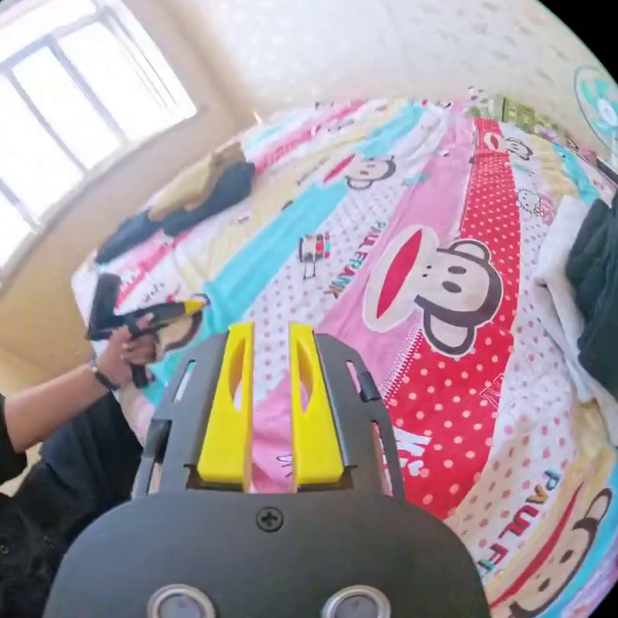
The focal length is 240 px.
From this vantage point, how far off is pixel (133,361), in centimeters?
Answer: 27.2 centimeters
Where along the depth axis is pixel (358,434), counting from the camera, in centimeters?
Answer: 6.8 centimeters
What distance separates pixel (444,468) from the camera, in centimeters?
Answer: 16.0 centimeters
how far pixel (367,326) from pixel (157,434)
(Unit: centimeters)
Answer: 24.9 centimeters
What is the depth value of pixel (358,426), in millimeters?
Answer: 71 millimeters
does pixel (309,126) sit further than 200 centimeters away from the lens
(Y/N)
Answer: N
